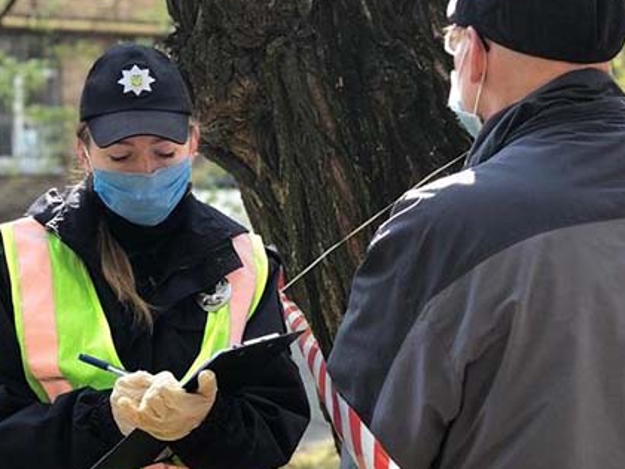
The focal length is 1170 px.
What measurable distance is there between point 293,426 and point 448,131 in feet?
4.07

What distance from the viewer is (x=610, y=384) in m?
1.80

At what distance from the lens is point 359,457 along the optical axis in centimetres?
206

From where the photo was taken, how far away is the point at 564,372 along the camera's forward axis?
1.78m

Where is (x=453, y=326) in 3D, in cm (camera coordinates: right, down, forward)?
(22, 14, 180)

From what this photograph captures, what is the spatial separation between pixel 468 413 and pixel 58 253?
3.00 ft

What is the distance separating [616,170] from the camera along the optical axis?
73.3 inches

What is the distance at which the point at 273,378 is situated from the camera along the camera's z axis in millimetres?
2357

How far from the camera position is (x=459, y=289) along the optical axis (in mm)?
1786

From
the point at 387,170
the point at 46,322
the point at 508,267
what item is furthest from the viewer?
the point at 387,170

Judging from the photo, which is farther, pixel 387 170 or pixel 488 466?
pixel 387 170

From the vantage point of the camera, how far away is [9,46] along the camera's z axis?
55.0 ft

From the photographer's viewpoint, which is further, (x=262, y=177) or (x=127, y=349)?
(x=262, y=177)

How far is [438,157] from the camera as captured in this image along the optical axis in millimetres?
3263

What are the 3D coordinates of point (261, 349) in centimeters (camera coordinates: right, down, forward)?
(-9, 20, 204)

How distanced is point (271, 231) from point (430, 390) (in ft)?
5.70

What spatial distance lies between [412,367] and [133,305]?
0.69 meters

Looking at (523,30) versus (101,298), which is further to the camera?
(101,298)

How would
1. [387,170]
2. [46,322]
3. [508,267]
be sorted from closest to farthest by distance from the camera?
[508,267] → [46,322] → [387,170]

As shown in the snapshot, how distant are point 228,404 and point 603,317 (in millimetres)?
771

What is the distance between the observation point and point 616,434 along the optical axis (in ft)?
5.94

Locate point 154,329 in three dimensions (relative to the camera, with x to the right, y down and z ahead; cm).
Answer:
(-31, 19, 230)

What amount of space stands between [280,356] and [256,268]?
19 centimetres
